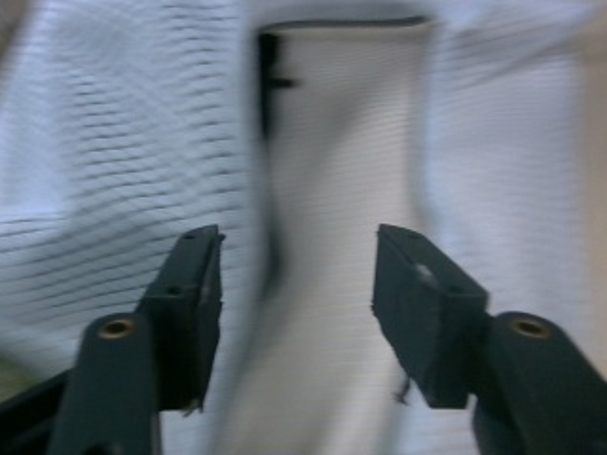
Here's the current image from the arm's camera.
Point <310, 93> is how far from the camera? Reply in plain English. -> The range from the camera to point <310, 93> is 11.5 in.
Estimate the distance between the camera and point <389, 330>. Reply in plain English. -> From the look of it, point <389, 330> is 3.7 in from the camera.
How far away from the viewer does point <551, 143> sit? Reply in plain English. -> The range from the camera to point <551, 143> is 8.8 in.
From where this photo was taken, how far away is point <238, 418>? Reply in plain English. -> The estimated depth of point <238, 418> from the camera is 7.5 in.
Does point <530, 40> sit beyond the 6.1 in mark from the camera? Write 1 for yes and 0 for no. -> 1
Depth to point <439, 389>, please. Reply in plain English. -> The z-distance from the camera to point <439, 389> is 3.0 in.
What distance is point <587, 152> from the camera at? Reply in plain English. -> In this image, the depth of point <587, 152> is roughly 8.5 in.
